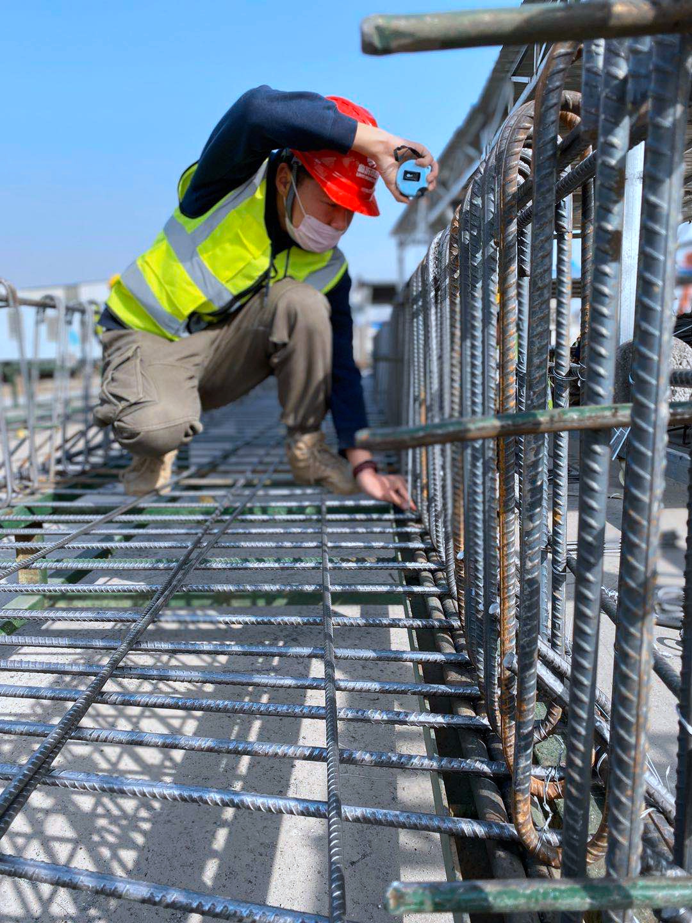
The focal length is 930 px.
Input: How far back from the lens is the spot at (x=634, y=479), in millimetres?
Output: 901
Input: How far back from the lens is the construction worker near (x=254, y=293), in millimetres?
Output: 2035
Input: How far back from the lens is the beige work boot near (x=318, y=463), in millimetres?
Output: 2147
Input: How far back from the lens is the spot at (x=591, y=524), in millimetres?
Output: 938
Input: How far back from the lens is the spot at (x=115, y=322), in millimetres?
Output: 2057
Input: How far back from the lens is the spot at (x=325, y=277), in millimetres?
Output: 2052
